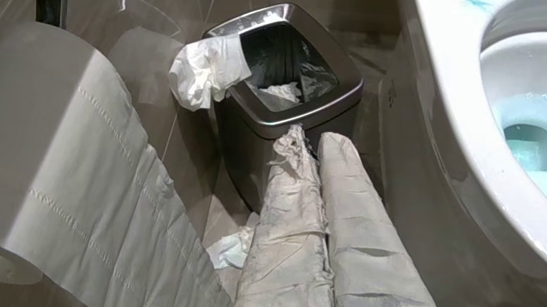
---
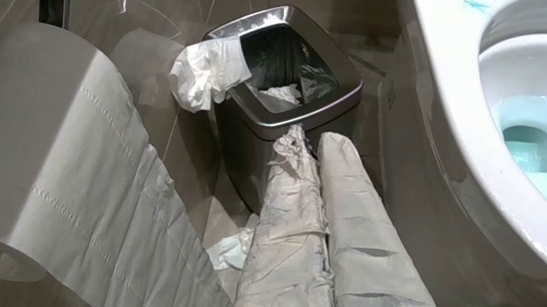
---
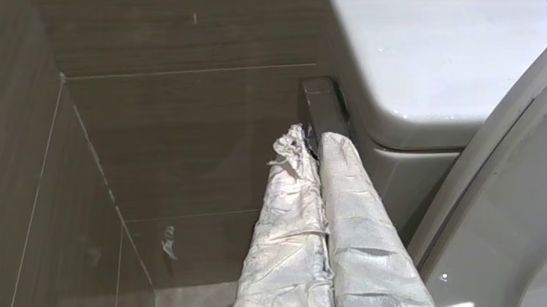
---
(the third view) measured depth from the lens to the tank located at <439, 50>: 0.310 m
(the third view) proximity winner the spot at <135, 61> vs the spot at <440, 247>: the spot at <440, 247>
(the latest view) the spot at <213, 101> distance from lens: 0.594 m
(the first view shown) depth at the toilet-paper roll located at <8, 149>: 0.180 m
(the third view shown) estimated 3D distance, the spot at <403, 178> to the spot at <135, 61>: 0.357 m
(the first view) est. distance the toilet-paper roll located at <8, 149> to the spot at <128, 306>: 0.125 m
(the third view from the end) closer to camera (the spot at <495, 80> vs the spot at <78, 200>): the spot at <78, 200>
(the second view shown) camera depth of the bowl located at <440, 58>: 0.488 m
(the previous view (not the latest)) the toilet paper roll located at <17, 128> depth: 0.188 m
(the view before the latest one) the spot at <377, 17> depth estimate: 1.078 m
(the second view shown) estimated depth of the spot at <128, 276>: 0.265 m
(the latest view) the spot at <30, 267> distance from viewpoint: 0.414 m
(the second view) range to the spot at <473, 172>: 0.406 m
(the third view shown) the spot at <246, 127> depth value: 0.642 m
